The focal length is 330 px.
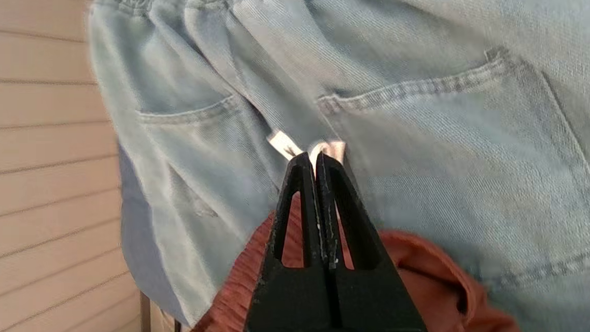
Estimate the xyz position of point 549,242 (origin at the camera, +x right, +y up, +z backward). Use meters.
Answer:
(0.133, -0.040, -0.177)

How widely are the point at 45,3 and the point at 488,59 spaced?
1.097 m

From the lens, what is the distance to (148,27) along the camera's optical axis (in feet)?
0.909

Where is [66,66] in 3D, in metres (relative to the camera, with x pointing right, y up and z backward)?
(-0.669, 0.290, -0.950)

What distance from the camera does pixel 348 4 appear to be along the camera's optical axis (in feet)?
0.632

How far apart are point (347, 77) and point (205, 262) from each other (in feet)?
0.787

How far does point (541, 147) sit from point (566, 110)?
0.065ft

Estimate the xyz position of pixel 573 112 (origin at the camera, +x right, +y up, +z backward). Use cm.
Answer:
(13.1, 2.5, -15.9)

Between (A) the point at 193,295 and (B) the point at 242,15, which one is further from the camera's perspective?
(A) the point at 193,295

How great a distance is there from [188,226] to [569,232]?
293mm

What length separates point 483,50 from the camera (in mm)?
172

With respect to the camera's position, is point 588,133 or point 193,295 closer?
point 588,133

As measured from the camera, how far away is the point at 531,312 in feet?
0.648

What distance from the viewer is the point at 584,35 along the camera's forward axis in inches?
5.44

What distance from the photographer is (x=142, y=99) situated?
0.275 metres

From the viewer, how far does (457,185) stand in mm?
194

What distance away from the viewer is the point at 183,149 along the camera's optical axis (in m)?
0.273

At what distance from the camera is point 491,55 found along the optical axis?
0.170m

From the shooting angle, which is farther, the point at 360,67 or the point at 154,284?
the point at 154,284

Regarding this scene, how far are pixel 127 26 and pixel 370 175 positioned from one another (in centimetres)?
24.1

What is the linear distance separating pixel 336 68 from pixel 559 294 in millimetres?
178
